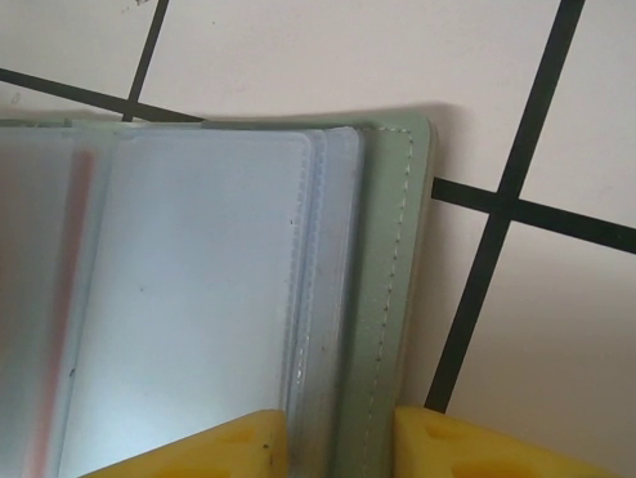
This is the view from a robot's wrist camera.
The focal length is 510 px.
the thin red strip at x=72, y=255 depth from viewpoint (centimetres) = 13
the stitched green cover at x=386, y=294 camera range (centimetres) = 9
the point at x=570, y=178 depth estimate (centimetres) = 8
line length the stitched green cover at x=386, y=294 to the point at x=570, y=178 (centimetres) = 4
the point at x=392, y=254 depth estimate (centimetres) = 9
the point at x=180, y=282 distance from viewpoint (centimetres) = 11
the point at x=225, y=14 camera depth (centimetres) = 12
